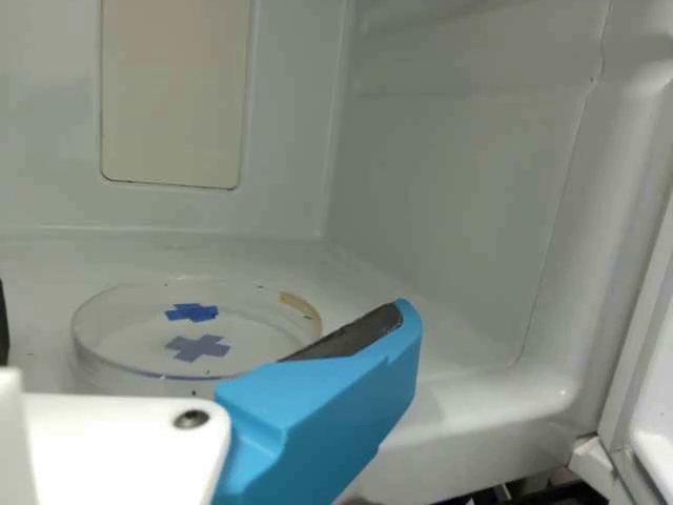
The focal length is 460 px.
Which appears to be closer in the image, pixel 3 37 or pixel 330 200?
pixel 3 37

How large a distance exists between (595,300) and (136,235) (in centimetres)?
31.7

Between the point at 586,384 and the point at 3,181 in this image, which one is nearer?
the point at 586,384

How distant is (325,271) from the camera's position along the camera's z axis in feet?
1.134

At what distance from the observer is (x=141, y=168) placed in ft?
1.159

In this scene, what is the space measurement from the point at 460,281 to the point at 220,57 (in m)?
0.248

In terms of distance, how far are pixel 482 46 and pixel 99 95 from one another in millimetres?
261

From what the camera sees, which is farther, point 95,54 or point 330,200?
point 330,200

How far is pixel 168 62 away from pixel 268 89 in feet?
0.249

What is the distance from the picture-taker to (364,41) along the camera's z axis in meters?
0.359

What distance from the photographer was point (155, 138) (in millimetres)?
351

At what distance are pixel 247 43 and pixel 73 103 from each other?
0.133 meters

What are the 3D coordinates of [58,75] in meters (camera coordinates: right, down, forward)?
(-0.193, -0.121, 0.318)

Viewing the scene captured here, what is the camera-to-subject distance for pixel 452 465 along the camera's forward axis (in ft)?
0.583

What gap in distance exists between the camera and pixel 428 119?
0.950 ft

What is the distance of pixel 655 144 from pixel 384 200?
184 mm

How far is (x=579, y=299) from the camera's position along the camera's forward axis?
0.643ft

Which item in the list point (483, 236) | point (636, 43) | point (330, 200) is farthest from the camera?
point (330, 200)

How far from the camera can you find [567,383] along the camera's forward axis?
203 millimetres

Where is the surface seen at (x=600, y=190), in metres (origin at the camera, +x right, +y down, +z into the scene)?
(0.105, -0.025, 0.187)

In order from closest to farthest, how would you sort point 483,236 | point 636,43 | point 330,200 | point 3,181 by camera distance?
point 636,43
point 483,236
point 3,181
point 330,200

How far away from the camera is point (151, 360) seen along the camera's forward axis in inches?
7.60

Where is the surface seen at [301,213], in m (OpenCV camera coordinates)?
(-0.036, -0.035, 0.411)
